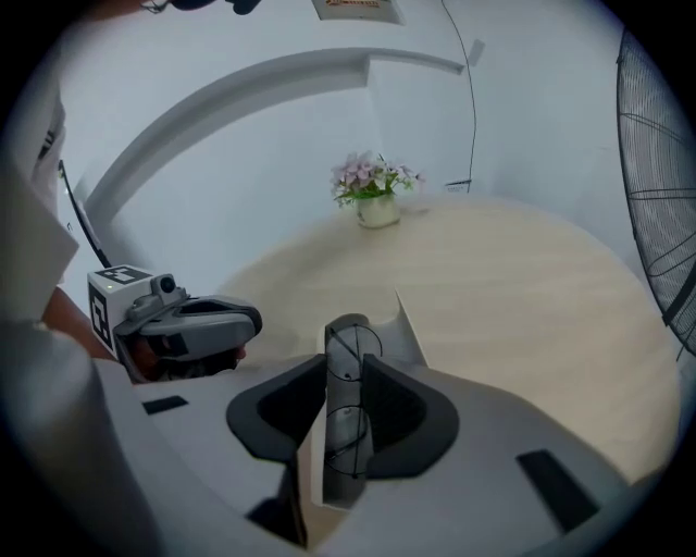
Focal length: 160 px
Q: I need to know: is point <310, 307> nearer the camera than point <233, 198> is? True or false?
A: True.
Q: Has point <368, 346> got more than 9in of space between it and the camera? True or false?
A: False.
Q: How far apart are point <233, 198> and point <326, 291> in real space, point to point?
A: 27.9in.
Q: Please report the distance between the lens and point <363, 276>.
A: 10.7in.
